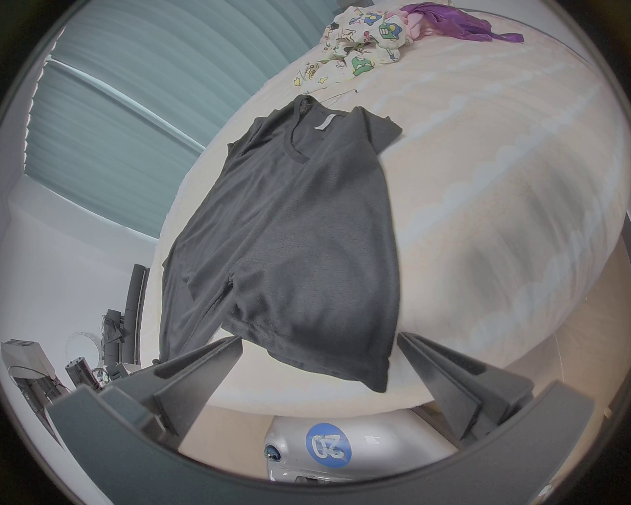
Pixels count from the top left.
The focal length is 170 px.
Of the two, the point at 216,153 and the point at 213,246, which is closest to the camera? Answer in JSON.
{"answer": "point at 213,246"}
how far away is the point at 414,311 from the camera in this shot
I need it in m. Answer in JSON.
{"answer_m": 0.087}
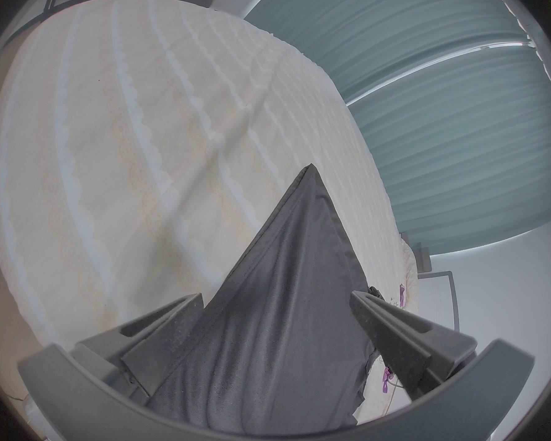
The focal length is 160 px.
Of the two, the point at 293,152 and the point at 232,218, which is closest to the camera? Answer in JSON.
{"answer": "point at 232,218"}
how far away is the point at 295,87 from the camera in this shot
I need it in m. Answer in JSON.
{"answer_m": 0.381}
